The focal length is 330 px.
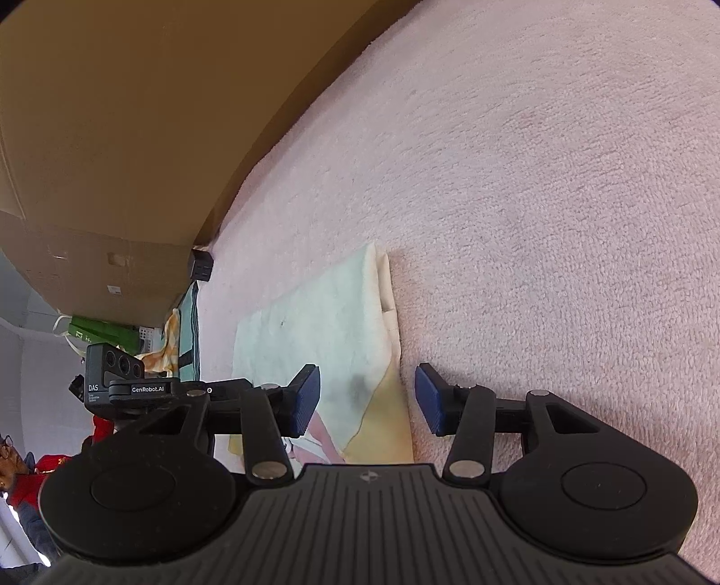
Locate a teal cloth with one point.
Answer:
(189, 333)

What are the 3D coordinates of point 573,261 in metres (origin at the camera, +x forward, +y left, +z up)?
(0.113, -0.080, 0.012)

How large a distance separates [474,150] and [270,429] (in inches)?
6.11

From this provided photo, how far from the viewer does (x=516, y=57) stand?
134 mm

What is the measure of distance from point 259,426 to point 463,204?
13.6 centimetres

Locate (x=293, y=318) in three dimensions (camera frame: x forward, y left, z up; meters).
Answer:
(0.241, 0.054, -0.020)

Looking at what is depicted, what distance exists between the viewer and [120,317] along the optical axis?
102.8 centimetres

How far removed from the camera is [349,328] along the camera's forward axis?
18.9 cm

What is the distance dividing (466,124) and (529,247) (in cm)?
7.9

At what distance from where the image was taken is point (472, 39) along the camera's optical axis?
15.7 centimetres

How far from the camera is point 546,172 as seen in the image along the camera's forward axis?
0.124m

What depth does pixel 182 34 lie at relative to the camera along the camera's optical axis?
0.599 ft

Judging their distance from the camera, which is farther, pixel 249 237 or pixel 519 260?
pixel 249 237

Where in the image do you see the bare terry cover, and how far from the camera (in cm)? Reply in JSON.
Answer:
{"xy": [563, 180], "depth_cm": 11.8}

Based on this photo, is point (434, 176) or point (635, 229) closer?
point (635, 229)

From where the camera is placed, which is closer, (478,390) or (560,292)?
(478,390)

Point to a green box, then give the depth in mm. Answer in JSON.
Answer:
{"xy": [108, 335], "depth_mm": 1100}

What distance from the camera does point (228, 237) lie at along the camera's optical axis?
0.474 meters

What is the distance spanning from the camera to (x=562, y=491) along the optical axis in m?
0.044

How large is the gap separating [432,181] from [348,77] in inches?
6.65
